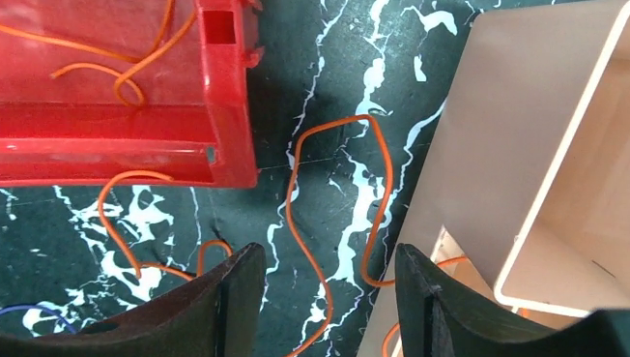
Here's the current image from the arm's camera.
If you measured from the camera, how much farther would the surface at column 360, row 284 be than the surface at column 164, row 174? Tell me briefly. 59 mm behind.
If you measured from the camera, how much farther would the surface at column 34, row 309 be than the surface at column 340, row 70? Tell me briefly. 31 mm behind.
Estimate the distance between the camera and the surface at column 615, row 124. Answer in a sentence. It's roughly 159 mm from the lens.
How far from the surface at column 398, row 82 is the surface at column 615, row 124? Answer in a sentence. I get 89 mm.
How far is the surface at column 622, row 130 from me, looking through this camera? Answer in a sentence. The surface at column 622, row 130 sits about 155 mm away.
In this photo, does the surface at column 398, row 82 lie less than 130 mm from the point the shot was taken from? Nope
